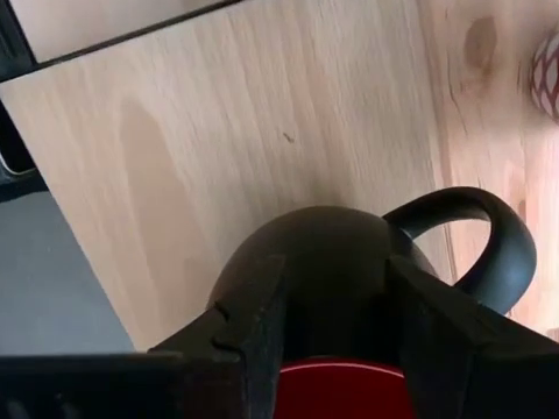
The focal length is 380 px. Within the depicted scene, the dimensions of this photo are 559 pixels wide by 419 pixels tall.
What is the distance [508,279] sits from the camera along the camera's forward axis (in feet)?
0.373

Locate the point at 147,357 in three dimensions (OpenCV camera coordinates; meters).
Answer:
(-0.013, 0.014, 0.037)

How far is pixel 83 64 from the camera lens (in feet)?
0.602

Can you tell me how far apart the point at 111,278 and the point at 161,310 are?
0.111 ft

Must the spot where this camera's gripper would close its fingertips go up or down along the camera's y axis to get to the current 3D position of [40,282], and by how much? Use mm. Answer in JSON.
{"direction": "down", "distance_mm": 227}

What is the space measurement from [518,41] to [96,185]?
241mm

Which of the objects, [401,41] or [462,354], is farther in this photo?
[401,41]

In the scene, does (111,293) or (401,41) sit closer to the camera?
(401,41)

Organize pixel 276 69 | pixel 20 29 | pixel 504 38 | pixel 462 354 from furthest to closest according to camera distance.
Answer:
pixel 20 29
pixel 504 38
pixel 276 69
pixel 462 354

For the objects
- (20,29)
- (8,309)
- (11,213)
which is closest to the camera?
(20,29)

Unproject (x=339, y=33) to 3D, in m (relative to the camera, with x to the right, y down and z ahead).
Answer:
(0.027, -0.079, 0.168)

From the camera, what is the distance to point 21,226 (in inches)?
49.33

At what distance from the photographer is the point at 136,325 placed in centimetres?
23.6

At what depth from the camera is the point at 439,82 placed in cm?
21.1

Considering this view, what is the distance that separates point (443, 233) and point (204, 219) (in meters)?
0.152

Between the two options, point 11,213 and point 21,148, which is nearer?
point 21,148

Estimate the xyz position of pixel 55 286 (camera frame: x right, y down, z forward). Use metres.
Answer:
(-0.756, 0.262, 1.324)

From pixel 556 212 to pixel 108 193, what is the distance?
0.880ft

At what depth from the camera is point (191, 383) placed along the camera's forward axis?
38 millimetres

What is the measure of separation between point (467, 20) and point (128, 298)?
248mm

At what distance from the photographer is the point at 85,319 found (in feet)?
4.444

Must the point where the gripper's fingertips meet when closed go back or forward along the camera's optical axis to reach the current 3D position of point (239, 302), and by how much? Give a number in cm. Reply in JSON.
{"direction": "back", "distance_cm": 3.0}

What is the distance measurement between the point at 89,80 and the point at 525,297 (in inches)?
11.75

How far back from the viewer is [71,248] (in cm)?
125.5

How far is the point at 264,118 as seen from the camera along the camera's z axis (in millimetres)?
184

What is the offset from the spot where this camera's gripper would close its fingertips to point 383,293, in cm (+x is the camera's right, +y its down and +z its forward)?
(1.3, 0.6, 0.1)

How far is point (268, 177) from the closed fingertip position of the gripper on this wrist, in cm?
9.6
